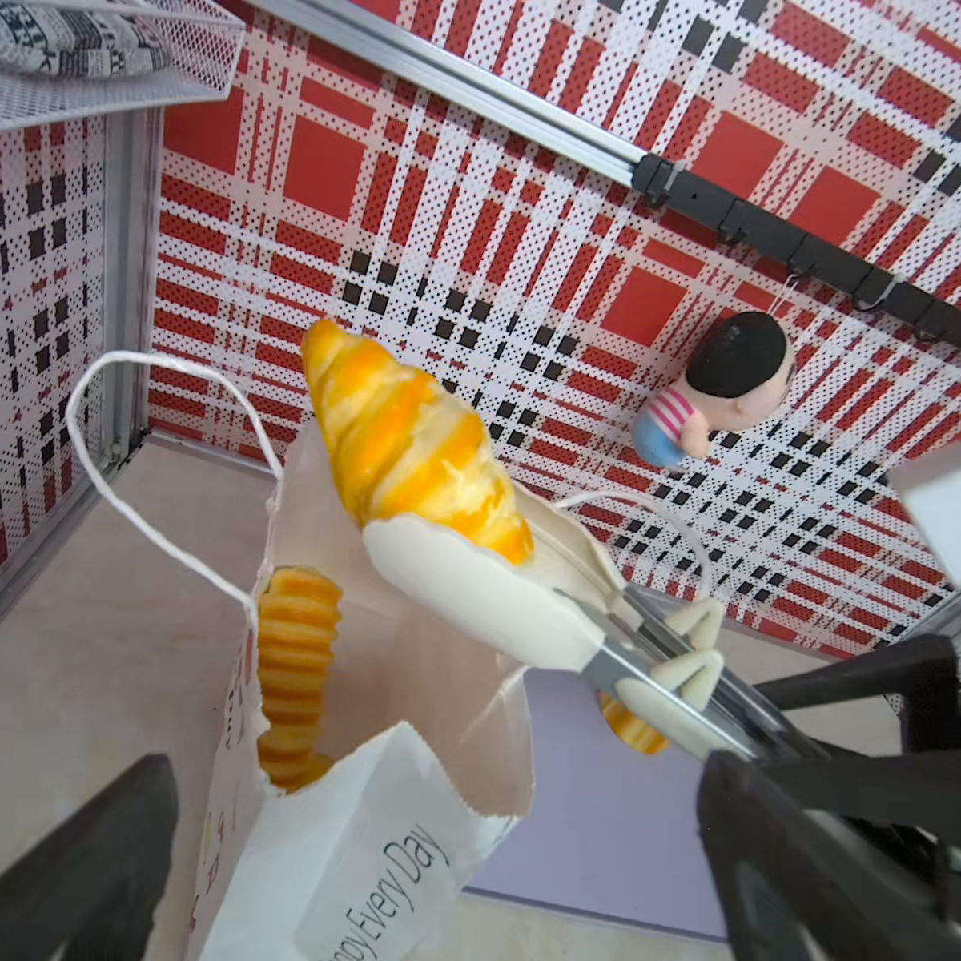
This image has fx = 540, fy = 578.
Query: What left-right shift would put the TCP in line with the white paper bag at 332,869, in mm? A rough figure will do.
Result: I need to move sideways to line up with the white paper bag at 332,869, and the move is 40 mm to the left.
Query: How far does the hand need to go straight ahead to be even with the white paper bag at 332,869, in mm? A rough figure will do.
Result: The approach depth from the fingertips to the white paper bag at 332,869 is about 61 mm.
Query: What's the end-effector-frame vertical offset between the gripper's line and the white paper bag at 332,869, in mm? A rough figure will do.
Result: The gripper's vertical error to the white paper bag at 332,869, expressed in its own frame, is 137 mm down.
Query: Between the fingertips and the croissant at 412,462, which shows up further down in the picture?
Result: In the picture, the fingertips appear further down.
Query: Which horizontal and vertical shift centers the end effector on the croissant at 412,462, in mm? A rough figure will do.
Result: To line the gripper up with the croissant at 412,462, it should move 7 mm to the left and 14 mm up.
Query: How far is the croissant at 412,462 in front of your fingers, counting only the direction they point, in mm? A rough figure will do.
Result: Along where the gripper points, the separation between its tips and the croissant at 412,462 is 92 mm.
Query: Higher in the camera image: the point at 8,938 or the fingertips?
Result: The fingertips are higher in the camera image.
